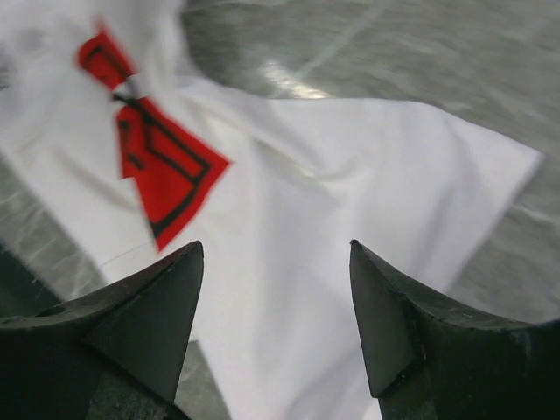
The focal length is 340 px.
Point to a white t-shirt. If something is missing from the image, reply missing. (350, 166)
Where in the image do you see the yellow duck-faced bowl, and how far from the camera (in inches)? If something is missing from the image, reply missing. missing
